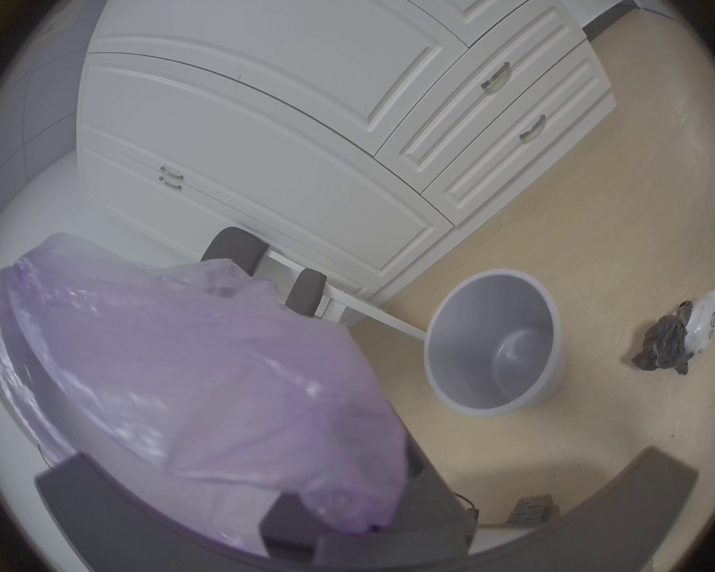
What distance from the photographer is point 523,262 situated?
1.560ft

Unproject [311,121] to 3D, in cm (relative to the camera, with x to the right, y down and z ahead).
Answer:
(-12.3, -43.9, 46.2)

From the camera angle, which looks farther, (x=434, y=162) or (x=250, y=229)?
(x=250, y=229)

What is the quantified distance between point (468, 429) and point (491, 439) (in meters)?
0.069

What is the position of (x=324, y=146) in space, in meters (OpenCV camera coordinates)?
(-0.094, -0.389, 0.514)

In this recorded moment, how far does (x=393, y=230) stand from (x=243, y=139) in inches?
22.08

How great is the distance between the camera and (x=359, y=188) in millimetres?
603

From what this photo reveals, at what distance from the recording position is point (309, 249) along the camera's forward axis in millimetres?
789

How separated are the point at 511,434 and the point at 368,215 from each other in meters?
0.717

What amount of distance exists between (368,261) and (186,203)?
30.09 inches

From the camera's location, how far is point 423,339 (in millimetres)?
583

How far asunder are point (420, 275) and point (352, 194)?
444 millimetres

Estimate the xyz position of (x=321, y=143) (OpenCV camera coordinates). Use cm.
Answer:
(-10.0, -39.7, 50.6)

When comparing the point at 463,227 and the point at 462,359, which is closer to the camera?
the point at 462,359

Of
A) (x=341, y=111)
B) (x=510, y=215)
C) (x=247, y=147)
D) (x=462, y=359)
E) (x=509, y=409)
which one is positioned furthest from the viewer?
(x=510, y=215)

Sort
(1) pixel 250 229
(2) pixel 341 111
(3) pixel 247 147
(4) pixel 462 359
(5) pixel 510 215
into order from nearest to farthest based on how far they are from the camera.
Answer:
1. (4) pixel 462 359
2. (2) pixel 341 111
3. (3) pixel 247 147
4. (5) pixel 510 215
5. (1) pixel 250 229

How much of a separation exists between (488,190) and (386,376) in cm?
74.5

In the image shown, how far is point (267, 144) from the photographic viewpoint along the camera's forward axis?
50.6 cm

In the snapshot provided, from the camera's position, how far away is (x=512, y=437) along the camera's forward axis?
310 mm

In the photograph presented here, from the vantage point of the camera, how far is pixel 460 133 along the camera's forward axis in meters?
0.450

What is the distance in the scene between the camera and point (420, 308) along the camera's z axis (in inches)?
30.49

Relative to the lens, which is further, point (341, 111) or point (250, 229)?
point (250, 229)

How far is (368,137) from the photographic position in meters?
0.490
